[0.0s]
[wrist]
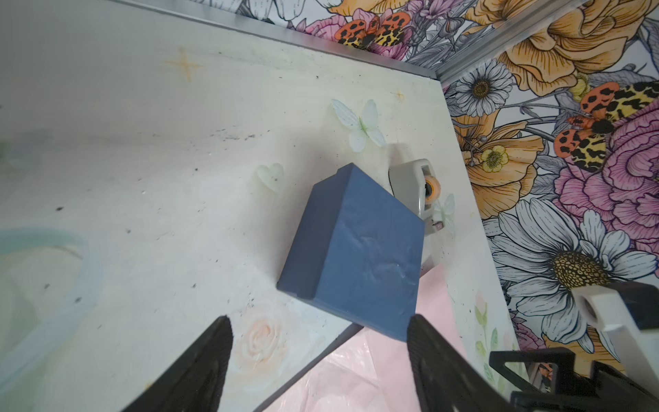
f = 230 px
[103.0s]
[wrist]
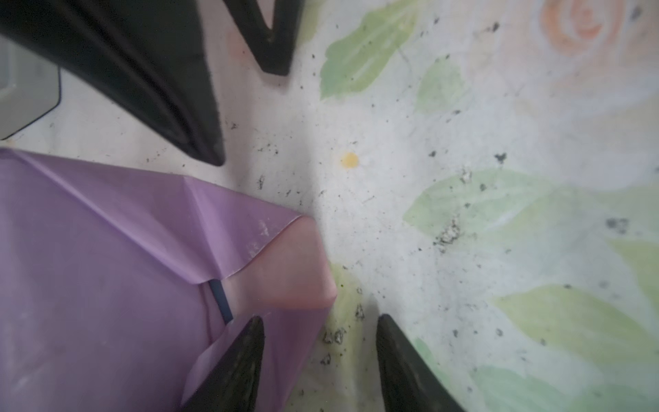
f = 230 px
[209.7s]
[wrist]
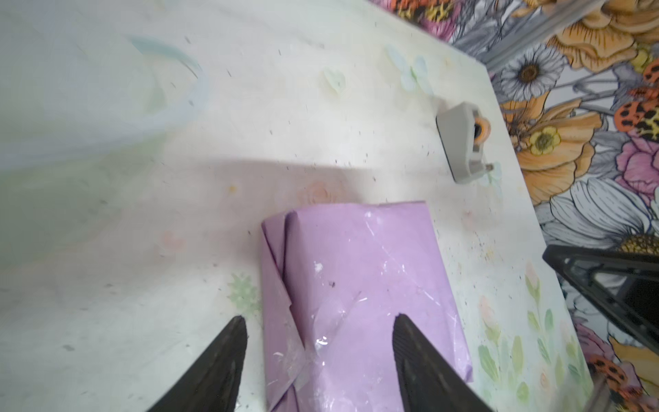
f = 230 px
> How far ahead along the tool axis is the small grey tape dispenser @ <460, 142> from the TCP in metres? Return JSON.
{"answer_m": 0.31}
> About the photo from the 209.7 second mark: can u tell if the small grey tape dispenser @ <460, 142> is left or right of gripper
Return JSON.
{"answer": "right"}
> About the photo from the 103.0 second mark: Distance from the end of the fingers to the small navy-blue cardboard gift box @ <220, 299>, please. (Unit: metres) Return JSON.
{"answer_m": 0.06}
